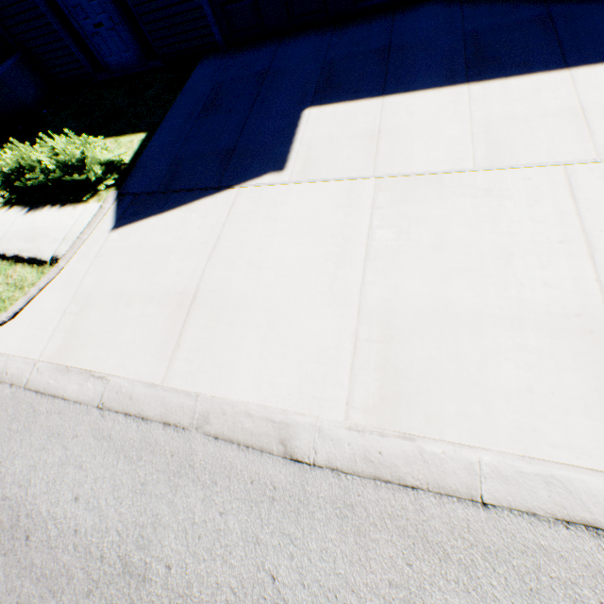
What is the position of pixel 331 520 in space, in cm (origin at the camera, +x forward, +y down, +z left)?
(246, 178, -24)

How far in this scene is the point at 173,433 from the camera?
3.14 metres

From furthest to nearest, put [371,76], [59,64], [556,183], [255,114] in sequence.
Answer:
[59,64], [255,114], [371,76], [556,183]

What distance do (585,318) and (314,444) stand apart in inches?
104

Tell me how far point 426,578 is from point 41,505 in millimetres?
3732

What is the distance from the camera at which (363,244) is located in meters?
3.64

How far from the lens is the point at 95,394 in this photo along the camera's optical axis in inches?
143

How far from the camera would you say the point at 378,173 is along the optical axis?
13.8 feet

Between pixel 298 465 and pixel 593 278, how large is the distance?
3191mm

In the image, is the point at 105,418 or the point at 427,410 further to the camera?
the point at 105,418

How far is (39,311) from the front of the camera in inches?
181

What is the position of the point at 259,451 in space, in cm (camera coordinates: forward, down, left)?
(285, 141, 41)

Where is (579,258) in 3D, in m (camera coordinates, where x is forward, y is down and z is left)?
(2.91, -0.42, -2.68)

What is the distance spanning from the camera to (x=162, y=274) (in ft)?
13.9

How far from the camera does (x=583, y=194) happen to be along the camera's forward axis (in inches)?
128

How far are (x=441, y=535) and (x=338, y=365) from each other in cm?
150

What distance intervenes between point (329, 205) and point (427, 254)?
4.94ft

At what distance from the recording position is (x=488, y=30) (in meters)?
5.13

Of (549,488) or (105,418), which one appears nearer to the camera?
(549,488)

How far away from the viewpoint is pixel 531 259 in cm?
302

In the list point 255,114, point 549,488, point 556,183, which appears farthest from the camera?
point 255,114

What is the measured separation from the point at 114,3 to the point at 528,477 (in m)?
20.1
